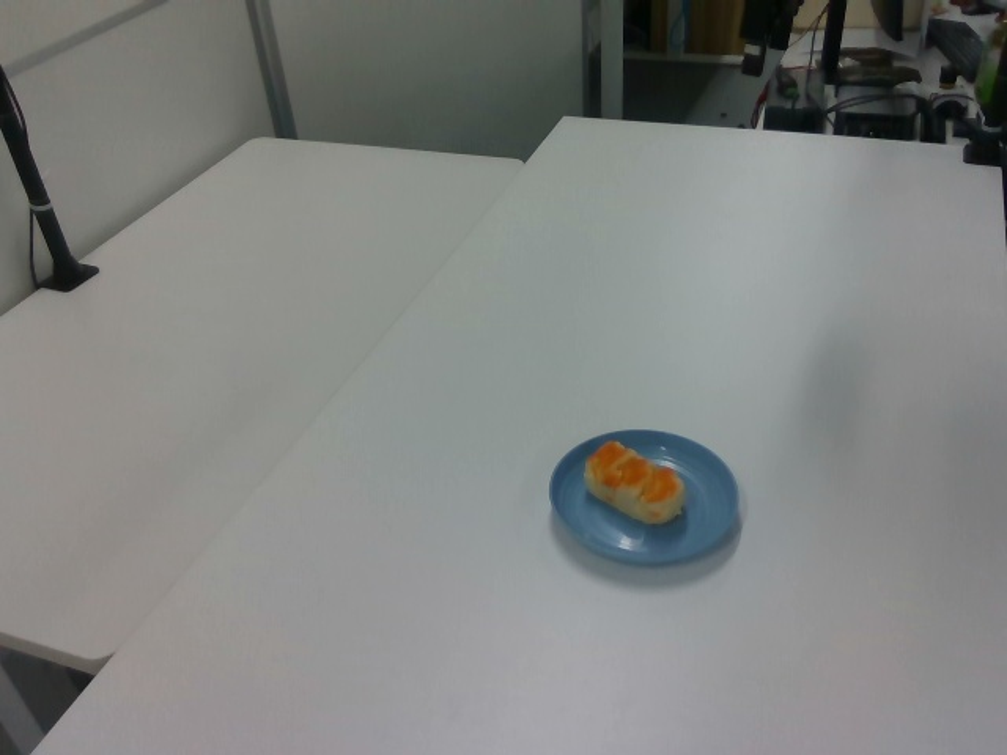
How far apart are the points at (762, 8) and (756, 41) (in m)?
0.034
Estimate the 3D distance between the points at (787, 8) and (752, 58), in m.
0.105
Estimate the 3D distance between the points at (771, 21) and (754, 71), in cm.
5.4
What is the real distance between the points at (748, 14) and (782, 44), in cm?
13.3
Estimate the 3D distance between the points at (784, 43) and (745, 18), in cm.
13.1
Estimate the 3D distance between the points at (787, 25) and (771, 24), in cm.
9.1
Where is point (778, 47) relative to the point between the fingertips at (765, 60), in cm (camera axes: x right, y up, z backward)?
2.2, 2.4, -2.8
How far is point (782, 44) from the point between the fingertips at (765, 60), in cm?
4.4
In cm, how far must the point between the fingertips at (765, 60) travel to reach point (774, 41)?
4.4
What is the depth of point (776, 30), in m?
1.112
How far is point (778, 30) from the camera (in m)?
1.112
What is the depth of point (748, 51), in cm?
104.1
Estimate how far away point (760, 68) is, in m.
1.051
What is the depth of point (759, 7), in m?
0.998
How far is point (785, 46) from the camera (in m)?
1.117
